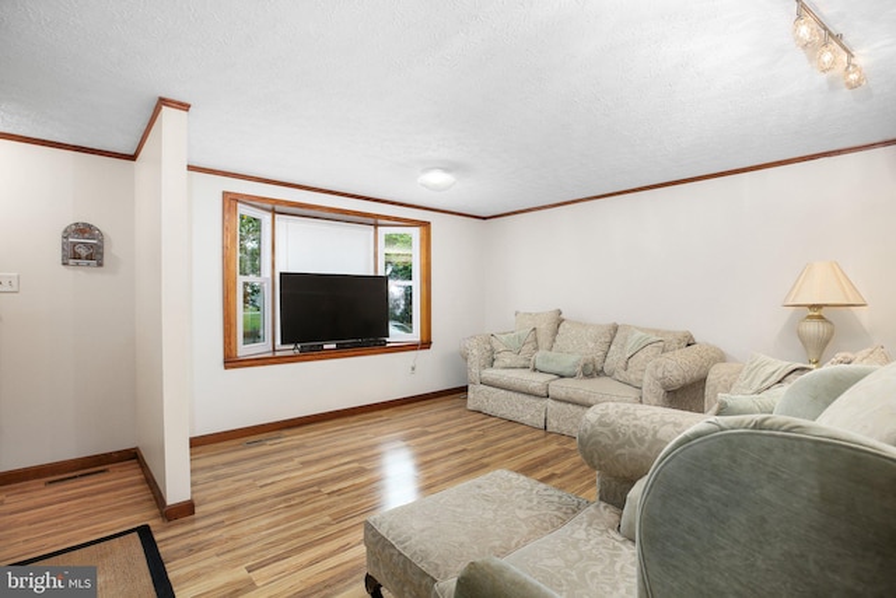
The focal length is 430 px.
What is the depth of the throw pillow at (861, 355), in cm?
238.7
